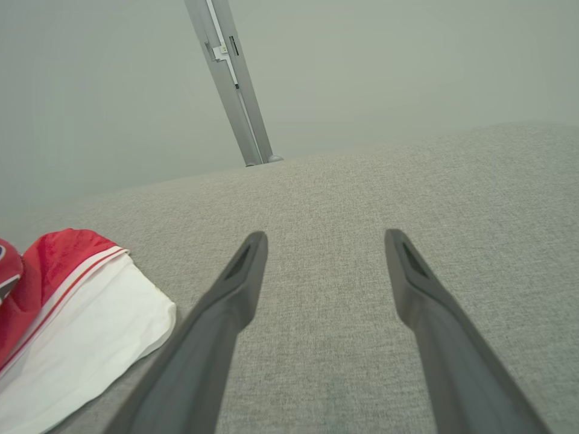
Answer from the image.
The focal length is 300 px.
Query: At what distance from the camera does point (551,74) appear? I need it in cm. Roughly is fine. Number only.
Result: 54
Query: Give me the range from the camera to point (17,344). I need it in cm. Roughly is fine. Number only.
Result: 23
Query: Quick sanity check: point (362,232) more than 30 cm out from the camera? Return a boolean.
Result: false
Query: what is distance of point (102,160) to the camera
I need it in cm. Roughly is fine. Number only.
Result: 76
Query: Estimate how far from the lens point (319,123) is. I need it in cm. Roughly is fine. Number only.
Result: 67
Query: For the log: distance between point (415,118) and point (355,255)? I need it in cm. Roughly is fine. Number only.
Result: 53
